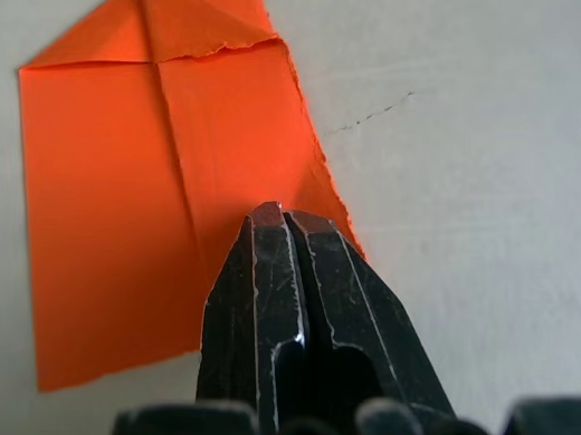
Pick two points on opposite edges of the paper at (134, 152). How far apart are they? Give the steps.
Actual size ≈ 7.4 cm
Opposite edges: (26, 191), (301, 92)
Size in the image = √((301 − 26)² + (191 − 92)²) = 292 px
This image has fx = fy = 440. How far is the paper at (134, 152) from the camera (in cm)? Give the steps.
Distance from the camera = focal length × actual size / size in the image = 440 × 7.4 / 292 = 11.2 cm
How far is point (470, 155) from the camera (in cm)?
12.0
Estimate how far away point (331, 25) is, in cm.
13.3
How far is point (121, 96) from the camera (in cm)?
11.3
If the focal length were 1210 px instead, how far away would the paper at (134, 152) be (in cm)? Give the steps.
Distance from the camera = focal length × actual size / size in the image = 1210 × 7.4 / 292 = 30.7 cm
